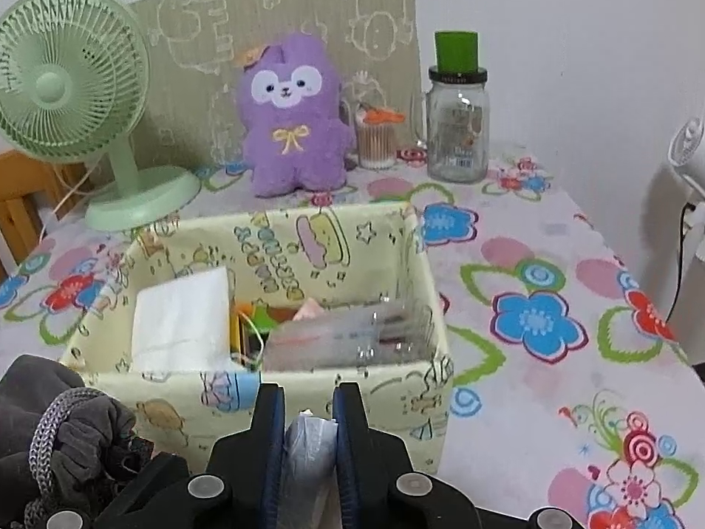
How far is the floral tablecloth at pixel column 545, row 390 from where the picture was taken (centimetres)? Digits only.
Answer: 27.3
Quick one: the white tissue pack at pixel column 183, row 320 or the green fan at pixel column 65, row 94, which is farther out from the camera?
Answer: green fan
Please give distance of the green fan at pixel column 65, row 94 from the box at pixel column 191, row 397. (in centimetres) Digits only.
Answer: 39.1
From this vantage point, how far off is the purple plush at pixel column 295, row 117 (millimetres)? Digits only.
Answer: 527
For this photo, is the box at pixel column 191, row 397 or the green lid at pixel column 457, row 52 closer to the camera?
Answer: box
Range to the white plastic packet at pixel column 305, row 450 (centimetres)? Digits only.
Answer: 11.3
